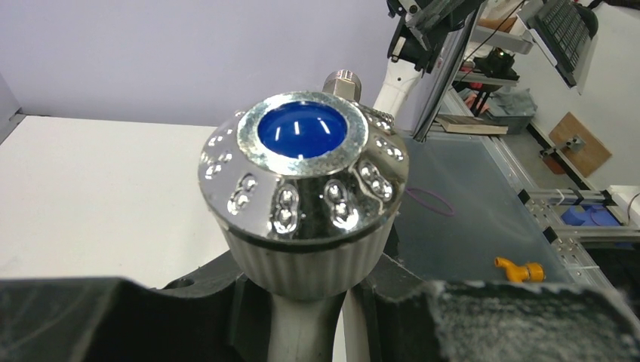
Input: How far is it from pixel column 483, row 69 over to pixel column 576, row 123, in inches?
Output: 57.7 in
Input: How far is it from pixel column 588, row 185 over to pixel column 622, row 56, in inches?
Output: 33.0 in
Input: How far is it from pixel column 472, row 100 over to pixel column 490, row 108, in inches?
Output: 30.3 in
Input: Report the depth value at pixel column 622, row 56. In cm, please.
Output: 201.2 cm
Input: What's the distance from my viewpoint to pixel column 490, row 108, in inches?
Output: 97.6 in
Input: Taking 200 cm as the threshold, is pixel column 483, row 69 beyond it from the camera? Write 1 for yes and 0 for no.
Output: 0
